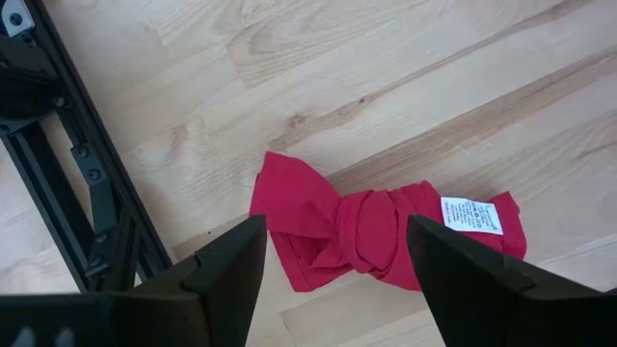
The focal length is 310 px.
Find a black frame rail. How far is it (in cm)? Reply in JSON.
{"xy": [114, 249], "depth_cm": 22.6}
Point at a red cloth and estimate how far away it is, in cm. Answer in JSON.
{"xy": [337, 234], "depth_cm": 22.8}
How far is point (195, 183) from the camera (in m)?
0.275
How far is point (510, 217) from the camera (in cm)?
22.5
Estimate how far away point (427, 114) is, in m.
0.257
